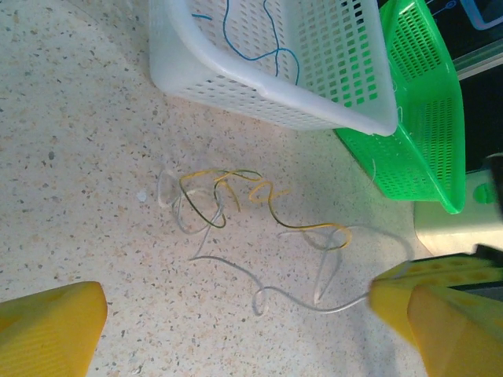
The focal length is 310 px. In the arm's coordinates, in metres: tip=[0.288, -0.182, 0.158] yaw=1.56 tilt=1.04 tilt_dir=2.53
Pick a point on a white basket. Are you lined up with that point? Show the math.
White basket: at (299, 71)
Going straight down, the gripper lands at: (99, 291)
Gap right in the picture ≈ 0.185 m
Gap up in the picture ≈ 0.257 m
Picture right, in the arm's axes = (cos(yaw), sin(yaw)) = (cos(1.56), sin(1.56)) = (0.011, 1.000)
Picture up, in the arm's axes = (-sin(yaw), cos(yaw)) = (-1.000, 0.011)
Move = gap right × picture right + gap up × picture up = 0.185 × (0.011, 1.000) + 0.257 × (-1.000, 0.011) = (-0.255, 0.188) m
New position = tip + move = (0.288, -0.182) + (-0.255, 0.188) = (0.033, 0.006) m
Distance to move = √((-0.255)² + 0.188²) = 0.317 m
Lined up (within 0.02 m)? 0.317 ≥ 0.02, so no
